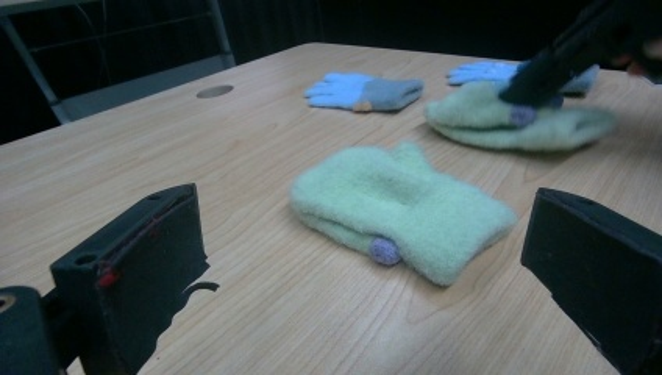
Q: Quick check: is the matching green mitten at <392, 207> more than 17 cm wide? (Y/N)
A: N.
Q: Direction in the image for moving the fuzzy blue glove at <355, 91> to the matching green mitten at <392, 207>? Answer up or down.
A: Down.
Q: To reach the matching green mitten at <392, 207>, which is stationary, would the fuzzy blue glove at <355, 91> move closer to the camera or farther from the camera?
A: Closer.
